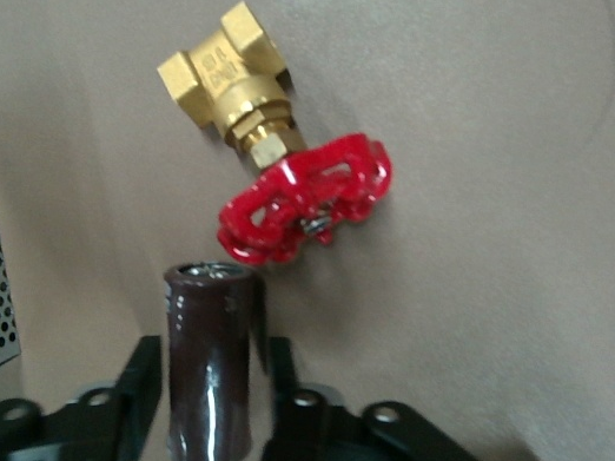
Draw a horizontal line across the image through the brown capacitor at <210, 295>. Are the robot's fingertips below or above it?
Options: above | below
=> below
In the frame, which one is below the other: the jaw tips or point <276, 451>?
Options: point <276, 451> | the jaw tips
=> point <276, 451>
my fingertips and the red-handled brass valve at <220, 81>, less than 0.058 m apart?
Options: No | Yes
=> No
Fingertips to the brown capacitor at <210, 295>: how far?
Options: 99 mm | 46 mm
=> 46 mm
